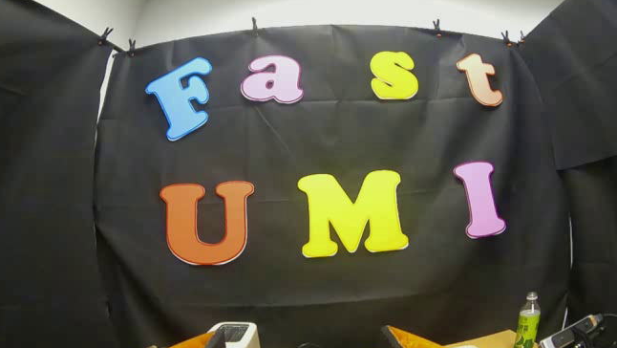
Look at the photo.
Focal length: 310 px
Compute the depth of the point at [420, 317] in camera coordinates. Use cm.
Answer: 82.9 centimetres.
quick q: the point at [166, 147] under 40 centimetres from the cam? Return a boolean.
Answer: False
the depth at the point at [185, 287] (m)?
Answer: 0.845 metres.
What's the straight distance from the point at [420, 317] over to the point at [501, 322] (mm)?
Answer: 315 millimetres.
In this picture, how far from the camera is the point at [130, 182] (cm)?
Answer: 92.8 centimetres.
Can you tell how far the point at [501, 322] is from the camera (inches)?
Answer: 30.4 inches.
